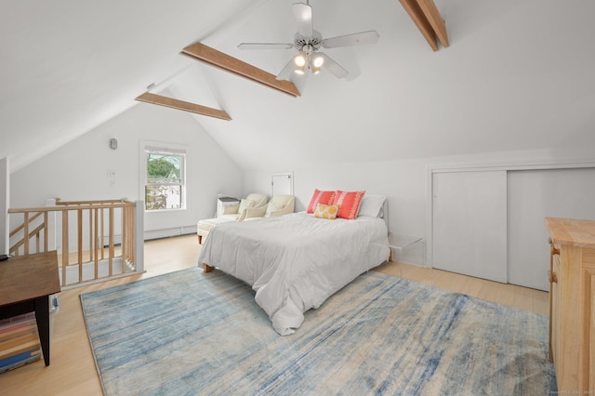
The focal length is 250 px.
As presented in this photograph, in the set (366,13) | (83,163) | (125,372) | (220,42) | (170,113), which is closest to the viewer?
(125,372)

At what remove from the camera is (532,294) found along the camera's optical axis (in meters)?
2.64

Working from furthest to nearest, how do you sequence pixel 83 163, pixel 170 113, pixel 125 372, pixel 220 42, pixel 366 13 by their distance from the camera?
1. pixel 170 113
2. pixel 83 163
3. pixel 220 42
4. pixel 366 13
5. pixel 125 372

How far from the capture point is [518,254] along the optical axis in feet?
9.37

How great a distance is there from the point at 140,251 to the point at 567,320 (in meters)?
3.77

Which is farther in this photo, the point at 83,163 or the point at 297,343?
the point at 83,163

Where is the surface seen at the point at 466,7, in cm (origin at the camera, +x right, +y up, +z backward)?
(129, 145, -193)

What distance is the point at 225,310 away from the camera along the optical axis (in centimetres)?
229

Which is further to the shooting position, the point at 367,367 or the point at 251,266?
the point at 251,266

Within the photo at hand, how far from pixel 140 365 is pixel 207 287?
1.16 metres

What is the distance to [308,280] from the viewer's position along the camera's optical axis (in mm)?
2264

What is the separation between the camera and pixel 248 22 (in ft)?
9.23

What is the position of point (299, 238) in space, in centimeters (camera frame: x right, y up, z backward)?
(2, -38, -239)

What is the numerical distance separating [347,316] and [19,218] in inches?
193

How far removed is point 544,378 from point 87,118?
4.51 meters

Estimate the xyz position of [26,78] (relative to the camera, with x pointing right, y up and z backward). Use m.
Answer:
(-1.10, 0.48, -1.02)

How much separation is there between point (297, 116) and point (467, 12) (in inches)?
91.7

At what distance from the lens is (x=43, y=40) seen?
822 mm

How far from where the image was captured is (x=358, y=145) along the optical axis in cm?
383

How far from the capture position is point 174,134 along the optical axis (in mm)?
5262

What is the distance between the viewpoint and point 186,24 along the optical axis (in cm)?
170

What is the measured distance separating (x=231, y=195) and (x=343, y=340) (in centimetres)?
503

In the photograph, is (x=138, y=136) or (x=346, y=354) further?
(x=138, y=136)
